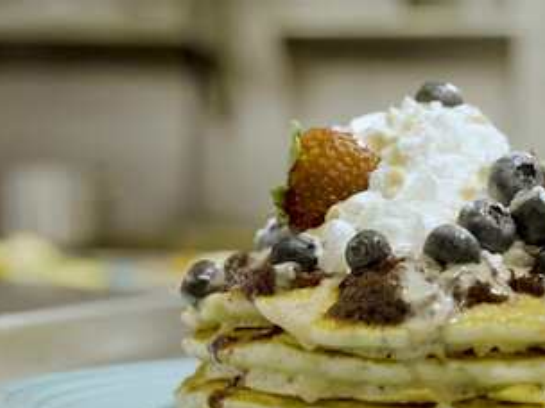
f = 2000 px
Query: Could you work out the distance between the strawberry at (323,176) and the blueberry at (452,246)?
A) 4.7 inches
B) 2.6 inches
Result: B
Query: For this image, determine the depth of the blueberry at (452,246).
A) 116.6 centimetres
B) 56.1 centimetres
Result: B
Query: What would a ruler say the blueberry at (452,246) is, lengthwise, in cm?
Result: 1.5 centimetres
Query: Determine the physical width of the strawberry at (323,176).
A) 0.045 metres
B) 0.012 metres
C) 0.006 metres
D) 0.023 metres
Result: D
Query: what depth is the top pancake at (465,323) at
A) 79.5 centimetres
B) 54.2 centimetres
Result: B
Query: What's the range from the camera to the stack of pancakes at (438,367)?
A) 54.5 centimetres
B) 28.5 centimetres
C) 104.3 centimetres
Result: A
